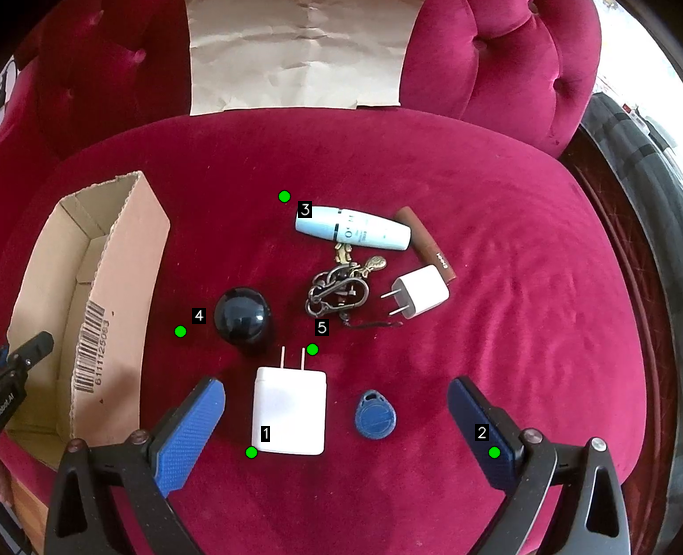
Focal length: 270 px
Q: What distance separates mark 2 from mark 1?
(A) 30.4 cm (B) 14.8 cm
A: (B)
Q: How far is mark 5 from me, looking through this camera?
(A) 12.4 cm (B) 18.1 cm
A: (B)
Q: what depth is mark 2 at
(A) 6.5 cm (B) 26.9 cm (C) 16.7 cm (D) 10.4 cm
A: (A)
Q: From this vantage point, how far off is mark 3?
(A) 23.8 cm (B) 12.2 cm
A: (A)
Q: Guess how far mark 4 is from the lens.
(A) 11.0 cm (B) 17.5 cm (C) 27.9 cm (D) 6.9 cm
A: (B)
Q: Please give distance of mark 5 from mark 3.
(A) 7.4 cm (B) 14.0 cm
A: (B)
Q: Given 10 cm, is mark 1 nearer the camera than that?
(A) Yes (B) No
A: (B)
